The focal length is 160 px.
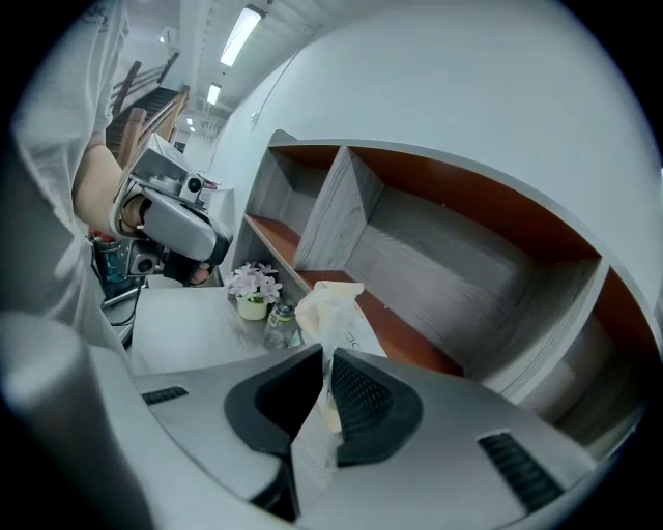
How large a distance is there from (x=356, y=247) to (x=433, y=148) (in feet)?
0.821

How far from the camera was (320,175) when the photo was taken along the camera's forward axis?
1.287 ft

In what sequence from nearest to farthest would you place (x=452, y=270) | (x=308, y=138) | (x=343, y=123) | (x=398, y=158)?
1. (x=398, y=158)
2. (x=452, y=270)
3. (x=343, y=123)
4. (x=308, y=138)

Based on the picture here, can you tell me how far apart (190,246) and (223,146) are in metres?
2.911

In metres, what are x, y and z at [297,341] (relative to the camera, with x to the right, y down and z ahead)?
(-0.089, 0.211, 0.382)

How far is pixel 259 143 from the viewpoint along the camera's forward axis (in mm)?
748

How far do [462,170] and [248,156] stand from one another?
1188 mm

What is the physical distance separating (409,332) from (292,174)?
51.8 centimetres

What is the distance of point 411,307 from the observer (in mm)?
243

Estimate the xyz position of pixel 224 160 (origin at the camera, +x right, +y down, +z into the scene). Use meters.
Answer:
(-1.279, -1.212, 1.446)

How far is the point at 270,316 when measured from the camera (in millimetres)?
399

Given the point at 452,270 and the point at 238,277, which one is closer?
the point at 452,270

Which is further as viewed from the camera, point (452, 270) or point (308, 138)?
point (308, 138)

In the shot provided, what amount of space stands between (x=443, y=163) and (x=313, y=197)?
1.130 ft

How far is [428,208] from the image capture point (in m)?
0.229

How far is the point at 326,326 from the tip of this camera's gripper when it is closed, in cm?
0.8

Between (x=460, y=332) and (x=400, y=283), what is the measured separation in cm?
12.9

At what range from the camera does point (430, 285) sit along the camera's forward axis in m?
0.225

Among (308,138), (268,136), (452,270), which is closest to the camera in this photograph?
(452,270)

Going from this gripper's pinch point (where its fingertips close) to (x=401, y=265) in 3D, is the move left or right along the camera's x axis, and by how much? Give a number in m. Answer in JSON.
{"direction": "right", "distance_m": 0.131}

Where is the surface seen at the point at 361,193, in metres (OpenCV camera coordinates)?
(0.051, -0.119, 0.251)

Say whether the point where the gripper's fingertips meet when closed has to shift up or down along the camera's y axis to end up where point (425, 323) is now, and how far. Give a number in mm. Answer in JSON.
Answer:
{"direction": "down", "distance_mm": 50}

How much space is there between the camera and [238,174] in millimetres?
947

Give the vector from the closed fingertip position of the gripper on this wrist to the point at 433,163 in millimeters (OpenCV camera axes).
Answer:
(110, -153, 17)

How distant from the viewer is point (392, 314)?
25.7cm

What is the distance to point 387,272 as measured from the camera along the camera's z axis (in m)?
0.275

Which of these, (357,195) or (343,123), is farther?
(343,123)
